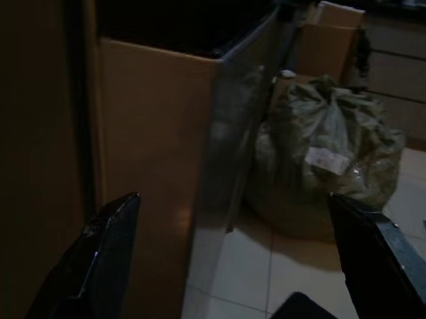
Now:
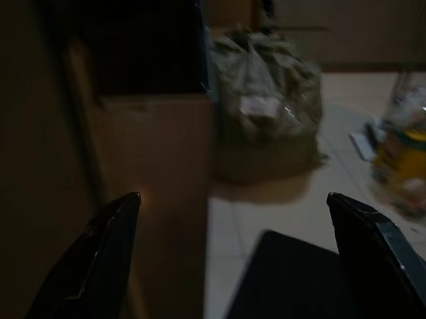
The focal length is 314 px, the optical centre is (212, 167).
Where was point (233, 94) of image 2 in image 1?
[301, 141]
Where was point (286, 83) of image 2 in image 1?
[361, 144]
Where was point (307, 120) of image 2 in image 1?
[376, 189]
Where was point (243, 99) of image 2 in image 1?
[311, 149]
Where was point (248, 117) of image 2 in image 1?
[311, 169]
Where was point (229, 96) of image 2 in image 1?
[297, 141]
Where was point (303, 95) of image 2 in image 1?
[378, 161]
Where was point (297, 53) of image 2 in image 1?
[382, 116]
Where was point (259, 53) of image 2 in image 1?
[340, 107]
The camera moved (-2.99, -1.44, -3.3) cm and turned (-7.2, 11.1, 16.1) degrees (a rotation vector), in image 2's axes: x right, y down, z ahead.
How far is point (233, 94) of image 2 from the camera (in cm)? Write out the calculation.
In image 1: (301, 141)
Lens distortion: small
Without the rotation = (301, 141) rotated by (7.2, -11.1, -16.1) degrees = (224, 87)
Disparity in x = 224 - 233 = -9 px, too small to triangulate
Depth by eye ≈ 107.8 cm
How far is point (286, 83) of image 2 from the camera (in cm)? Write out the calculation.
In image 1: (361, 144)
Lens distortion: small
Without the rotation = (361, 144) rotated by (7.2, -11.1, -16.1) degrees = (278, 76)
Disparity in x = 278 - 286 = -8 px, too small to triangulate
Depth by eye ≈ 111.4 cm
